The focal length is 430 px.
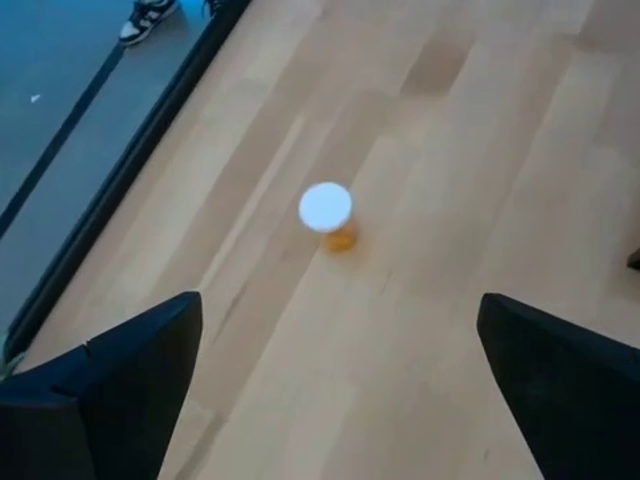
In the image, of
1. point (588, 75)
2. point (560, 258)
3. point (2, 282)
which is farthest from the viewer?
point (2, 282)

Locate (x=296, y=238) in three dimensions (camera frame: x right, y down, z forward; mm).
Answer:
(-24, -2, 433)

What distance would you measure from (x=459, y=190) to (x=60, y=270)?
16.84 inches

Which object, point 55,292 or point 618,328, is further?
point 55,292

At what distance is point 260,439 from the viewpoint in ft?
1.221

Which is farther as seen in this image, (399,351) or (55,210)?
(55,210)

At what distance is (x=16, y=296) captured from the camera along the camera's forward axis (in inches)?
59.85

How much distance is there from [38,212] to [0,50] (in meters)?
1.016

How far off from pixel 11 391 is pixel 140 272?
0.422 m

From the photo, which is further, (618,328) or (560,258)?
(560,258)

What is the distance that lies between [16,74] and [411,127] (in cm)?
222.3

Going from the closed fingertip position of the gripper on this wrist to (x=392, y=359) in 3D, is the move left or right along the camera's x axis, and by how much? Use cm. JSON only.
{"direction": "right", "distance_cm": 5.7}

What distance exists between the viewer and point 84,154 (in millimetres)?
1684

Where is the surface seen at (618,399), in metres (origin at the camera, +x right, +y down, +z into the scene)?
(0.045, 0.024, 0.067)

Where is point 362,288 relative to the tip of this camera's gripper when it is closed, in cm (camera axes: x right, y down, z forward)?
(3.3, 2.5, 29.3)

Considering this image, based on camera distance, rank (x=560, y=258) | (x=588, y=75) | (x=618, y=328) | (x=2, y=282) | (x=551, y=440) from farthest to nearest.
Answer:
1. (x=2, y=282)
2. (x=588, y=75)
3. (x=560, y=258)
4. (x=618, y=328)
5. (x=551, y=440)

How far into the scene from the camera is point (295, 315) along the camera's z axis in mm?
406

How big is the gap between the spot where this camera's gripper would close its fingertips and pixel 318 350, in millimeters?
292

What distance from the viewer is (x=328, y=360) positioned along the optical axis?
38.5cm

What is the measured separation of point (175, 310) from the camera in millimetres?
95

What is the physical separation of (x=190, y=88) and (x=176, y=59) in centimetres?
141.6

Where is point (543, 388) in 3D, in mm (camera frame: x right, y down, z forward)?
(43, 29, 84)

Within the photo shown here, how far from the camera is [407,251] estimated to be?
0.406 metres

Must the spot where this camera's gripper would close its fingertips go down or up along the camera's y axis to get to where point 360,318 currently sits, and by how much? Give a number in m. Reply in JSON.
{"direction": "down", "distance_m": 0.051}

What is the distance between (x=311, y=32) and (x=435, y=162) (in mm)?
233

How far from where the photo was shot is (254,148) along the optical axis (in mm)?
481

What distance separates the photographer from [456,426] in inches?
13.71
